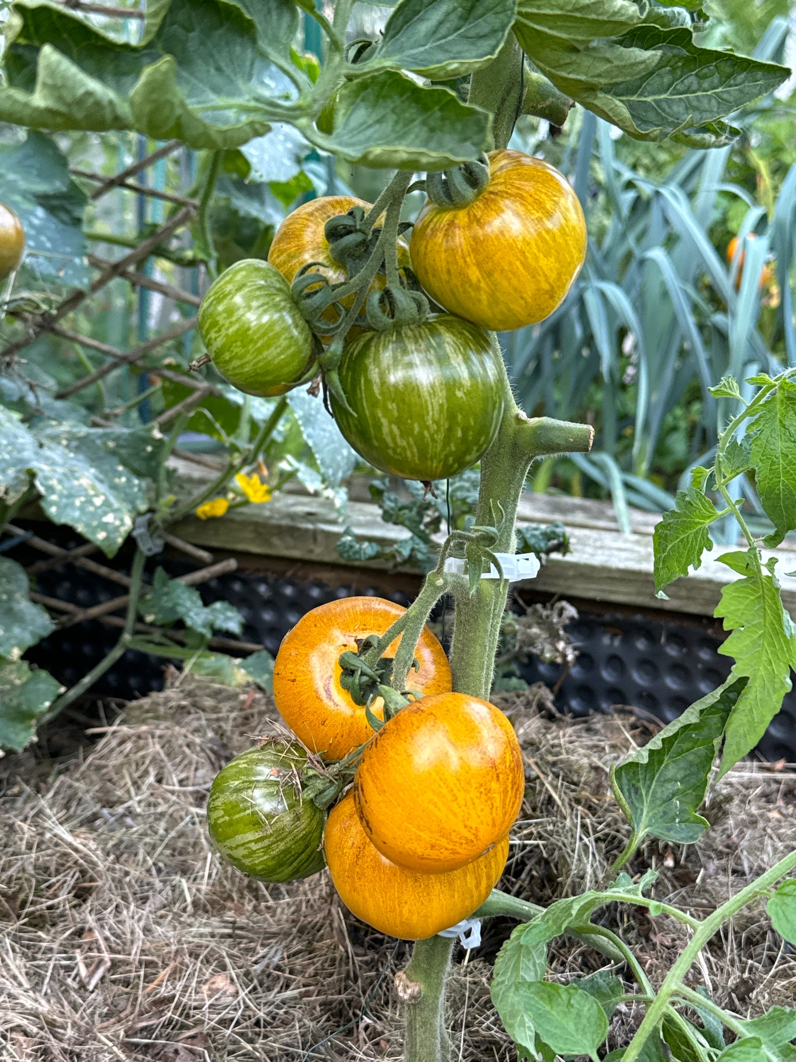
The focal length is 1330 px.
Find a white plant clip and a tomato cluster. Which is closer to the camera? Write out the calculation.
White plant clip: pixel (506, 564), depth ≈ 49.2 cm
Tomato cluster: pixel (419, 358), depth ≈ 44.4 cm
Depths: 44.4 < 49.2
Closer: tomato cluster
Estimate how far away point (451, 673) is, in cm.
51.7
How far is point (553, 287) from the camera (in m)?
0.445
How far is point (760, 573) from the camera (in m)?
0.462
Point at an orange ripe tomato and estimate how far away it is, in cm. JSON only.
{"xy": [400, 885], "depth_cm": 45.7}
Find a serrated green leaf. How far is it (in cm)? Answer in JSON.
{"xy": [404, 125], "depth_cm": 37.7}
